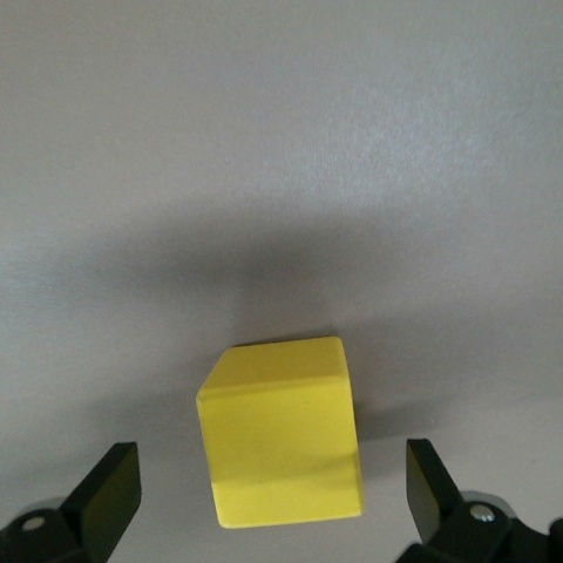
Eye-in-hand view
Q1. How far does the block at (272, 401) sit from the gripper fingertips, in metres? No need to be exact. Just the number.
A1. 0.03

